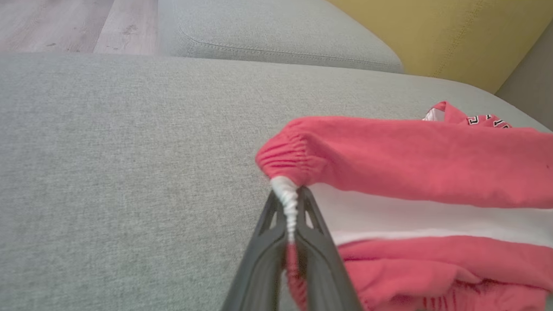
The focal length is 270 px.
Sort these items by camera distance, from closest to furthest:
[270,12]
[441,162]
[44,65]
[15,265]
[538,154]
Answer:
[15,265] → [441,162] → [538,154] → [44,65] → [270,12]

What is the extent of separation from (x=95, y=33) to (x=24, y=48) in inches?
11.41

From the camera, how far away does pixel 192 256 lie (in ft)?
0.439

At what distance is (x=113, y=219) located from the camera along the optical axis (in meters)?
0.141

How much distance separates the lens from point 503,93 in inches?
29.78

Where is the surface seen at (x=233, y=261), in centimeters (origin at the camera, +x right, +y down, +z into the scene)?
(-2.2, 5.5, 13.6)

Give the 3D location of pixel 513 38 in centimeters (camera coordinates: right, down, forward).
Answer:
(58.7, -29.2, 62.5)

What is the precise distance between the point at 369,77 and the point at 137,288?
0.386m

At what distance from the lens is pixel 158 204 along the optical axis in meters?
0.152

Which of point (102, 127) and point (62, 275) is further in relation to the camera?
point (102, 127)

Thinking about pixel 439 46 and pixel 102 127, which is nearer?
pixel 102 127

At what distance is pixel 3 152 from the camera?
16.0cm

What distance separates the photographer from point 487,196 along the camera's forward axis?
0.460 feet

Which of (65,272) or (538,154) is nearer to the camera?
(65,272)

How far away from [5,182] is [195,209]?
10.3 centimetres

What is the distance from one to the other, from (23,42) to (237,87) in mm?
1260

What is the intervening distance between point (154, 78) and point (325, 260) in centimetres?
25.1

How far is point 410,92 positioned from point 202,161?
336 millimetres

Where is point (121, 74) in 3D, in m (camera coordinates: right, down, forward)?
(-0.144, -0.075, 0.256)

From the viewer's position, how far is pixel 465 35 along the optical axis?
0.601 metres

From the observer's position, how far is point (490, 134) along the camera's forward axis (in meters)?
0.158

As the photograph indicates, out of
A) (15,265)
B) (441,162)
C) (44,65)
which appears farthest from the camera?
(44,65)

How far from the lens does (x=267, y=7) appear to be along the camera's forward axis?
2.053ft
